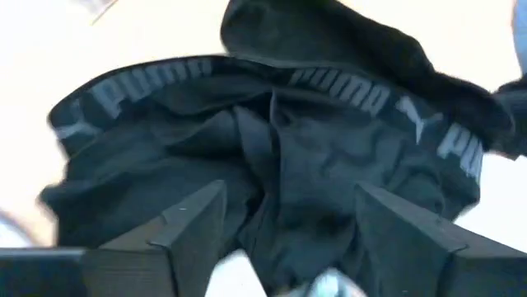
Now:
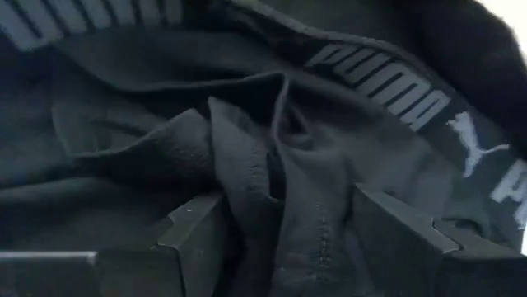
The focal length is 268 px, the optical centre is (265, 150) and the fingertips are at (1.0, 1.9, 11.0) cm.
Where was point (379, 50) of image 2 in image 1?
[329, 68]
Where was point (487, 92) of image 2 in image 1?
[421, 85]
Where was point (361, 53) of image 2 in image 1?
[319, 71]
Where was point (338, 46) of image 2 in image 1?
[302, 70]
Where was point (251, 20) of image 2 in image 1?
[250, 65]
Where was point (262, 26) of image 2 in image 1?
[257, 67]
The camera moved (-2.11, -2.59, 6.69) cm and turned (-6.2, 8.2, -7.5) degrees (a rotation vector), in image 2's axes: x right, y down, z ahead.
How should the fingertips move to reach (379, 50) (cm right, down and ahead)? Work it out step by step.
Match in image 1: (329, 68)
Lens distortion: small
Without the rotation = (329, 68) rotated by (6.2, -8.2, 7.5) degrees = (303, 45)
Disparity in x = 303 - 379 = -76 px
Pixels from centre = 303 - 265 = 38 px
Depth = (focal length * move right - pixels from centre * move ahead) / disparity = (268 * (-2.11) - 38 * 6.69) / (-76) = (-565.48 - 254.22) / (-76) = -819.7 / (-76) = 10.8 cm
Right of the camera = (x - centre x) * depth / focal length = (379 - 265) * 10.8 / 268 = 4.6 cm
Down from the camera = (y - centre y) * depth / focal length = (50 - 150) * 10.8 / 268 = -4.0 cm
From the fingertips = (right, down, depth) - fingertips = (4.6, -4.0, 10.8) - (1.0, 1.9, 11.0) = (3.6, -5.9, -0.2) cm
Between the fingers? no
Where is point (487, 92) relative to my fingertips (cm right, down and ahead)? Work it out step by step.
Match in image 1: (421, 85)
Lens distortion: small
Without the rotation = (421, 85) rotated by (6.2, -8.2, 7.5) degrees = (385, 77)
Disparity in x = 385 - 487 = -102 px
Pixels from centre = 385 - 265 = 120 px
Depth = (focal length * move right - pixels from centre * move ahead) / disparity = (268 * (-2.11) - 120 * 6.69) / (-102) = (-565.48 - 802.8) / (-102) = -1368.28 / (-102) = 13.4 cm
Right of the camera ~ 11.3 cm
Down from the camera ~ -2.9 cm
From the fingertips = (right, down, depth) - fingertips = (11.3, -2.9, 13.4) - (1.0, 1.9, 11.0) = (10.3, -4.8, 2.4) cm
Between the fingers? no
